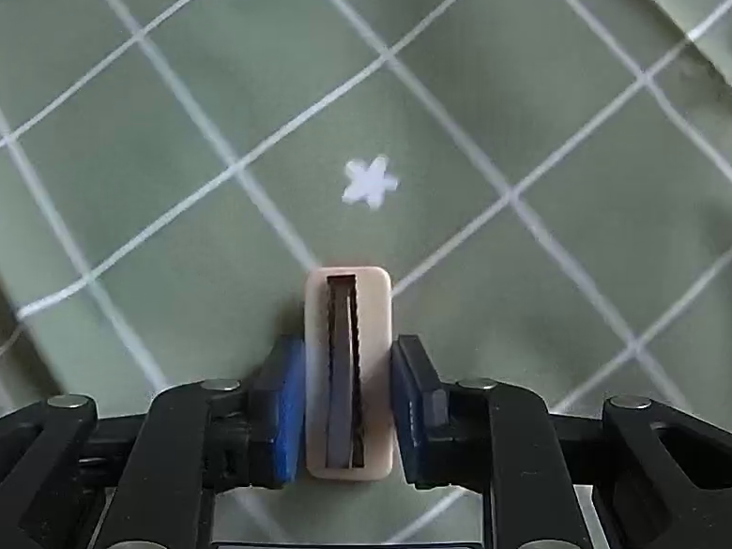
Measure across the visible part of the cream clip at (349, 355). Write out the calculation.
Real size ≈ 4.5 cm
Endpoints: (348, 268), (351, 480)
Size in pixels = √((351 - 348)² + (480 - 268)²) = 212 px
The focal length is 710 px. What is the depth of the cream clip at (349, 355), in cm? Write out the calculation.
Depth = focal length × real size / size in pixels = 710 × 4.5 / 212 = 15.1 cm
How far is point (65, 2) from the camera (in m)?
0.195
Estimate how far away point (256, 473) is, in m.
0.100
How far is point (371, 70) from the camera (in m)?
0.181
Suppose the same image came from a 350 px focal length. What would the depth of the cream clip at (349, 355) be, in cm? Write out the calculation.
Depth = focal length × real size / size in pixels = 350 × 4.5 / 212 = 7.4 cm
